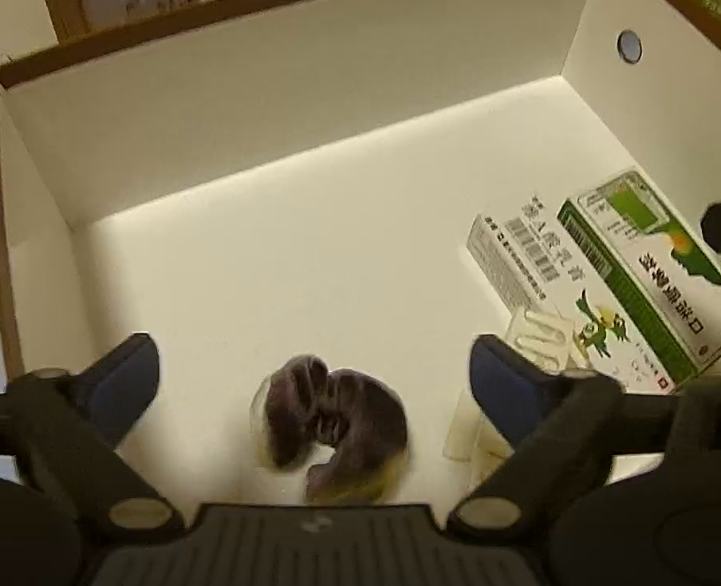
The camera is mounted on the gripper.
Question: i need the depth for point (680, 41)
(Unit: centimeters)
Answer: Its depth is about 27.3 centimeters.

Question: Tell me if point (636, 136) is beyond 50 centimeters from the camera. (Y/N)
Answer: N

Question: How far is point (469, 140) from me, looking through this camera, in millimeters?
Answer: I'd say 345 millimeters.

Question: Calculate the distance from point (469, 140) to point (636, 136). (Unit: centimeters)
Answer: I'd say 11.1 centimeters.

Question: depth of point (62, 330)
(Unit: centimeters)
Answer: Maybe 21.4 centimeters.

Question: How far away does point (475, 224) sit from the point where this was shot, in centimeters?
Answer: Roughly 29.3 centimeters from the viewpoint.

